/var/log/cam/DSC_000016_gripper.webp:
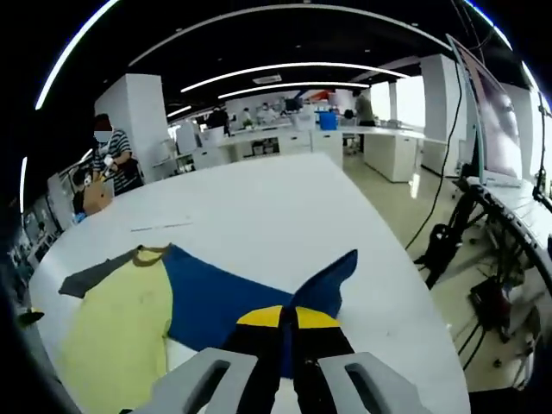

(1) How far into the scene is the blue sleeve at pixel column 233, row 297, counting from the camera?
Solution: 0.238 m
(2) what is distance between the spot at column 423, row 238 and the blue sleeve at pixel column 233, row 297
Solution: 1.801 m
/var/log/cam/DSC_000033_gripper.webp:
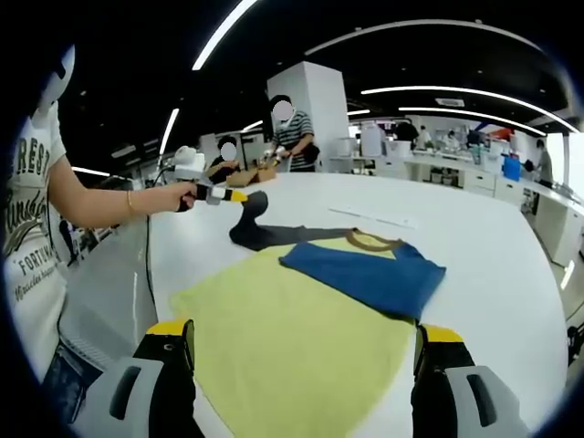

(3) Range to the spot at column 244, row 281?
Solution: 0.346 m
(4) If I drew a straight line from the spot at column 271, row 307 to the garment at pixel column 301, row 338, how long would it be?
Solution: 0.075 m
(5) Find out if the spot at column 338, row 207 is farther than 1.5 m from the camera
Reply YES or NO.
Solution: NO
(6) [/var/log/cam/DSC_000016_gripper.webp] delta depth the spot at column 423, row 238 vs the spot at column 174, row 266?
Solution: 1.078 m
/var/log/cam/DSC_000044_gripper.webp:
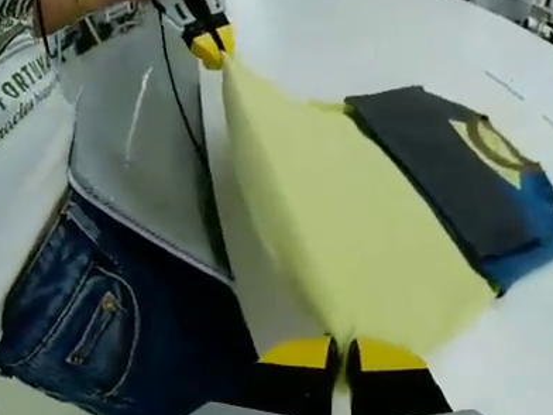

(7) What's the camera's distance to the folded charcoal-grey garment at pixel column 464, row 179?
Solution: 0.284 m
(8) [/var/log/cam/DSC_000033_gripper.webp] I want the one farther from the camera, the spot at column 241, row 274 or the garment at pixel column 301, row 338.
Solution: the spot at column 241, row 274
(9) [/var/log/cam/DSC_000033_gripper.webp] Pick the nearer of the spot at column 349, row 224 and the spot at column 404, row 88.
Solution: the spot at column 349, row 224
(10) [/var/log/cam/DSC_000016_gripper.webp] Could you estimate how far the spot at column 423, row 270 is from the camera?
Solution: 1.055 m
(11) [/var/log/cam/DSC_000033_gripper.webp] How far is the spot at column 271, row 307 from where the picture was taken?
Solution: 0.279 m
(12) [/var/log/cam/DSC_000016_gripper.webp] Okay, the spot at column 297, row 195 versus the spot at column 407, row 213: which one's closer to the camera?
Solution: the spot at column 297, row 195
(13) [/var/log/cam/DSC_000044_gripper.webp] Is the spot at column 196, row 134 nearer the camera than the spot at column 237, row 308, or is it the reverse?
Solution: the spot at column 237, row 308
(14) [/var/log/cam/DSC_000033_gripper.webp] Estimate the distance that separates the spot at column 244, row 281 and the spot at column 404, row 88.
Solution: 5.387 m
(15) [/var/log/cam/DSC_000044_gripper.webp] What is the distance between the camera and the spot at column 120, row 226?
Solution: 0.212 m
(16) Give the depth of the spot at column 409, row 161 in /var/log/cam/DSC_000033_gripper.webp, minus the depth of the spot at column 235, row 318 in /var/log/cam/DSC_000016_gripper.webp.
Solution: 1.755 m
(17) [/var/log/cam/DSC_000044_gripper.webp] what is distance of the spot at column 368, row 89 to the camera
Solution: 0.445 m
